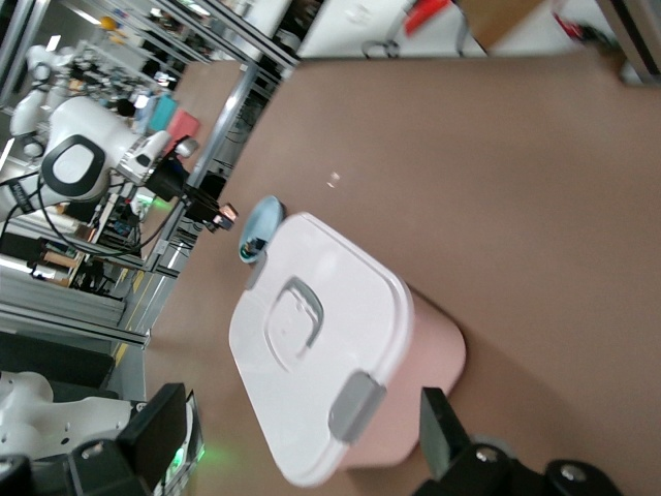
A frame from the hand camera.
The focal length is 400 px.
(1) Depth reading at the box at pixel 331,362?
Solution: 16.0 in
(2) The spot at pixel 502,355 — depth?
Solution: 17.2 in
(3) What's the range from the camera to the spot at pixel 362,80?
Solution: 36.8 in
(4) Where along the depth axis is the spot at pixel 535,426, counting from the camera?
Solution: 15.2 in
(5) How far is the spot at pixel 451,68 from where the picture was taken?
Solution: 27.1 in
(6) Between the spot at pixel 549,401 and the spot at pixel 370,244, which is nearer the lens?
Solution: The spot at pixel 549,401
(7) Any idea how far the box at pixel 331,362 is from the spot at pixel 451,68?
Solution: 21.8 in
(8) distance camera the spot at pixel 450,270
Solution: 21.0 in
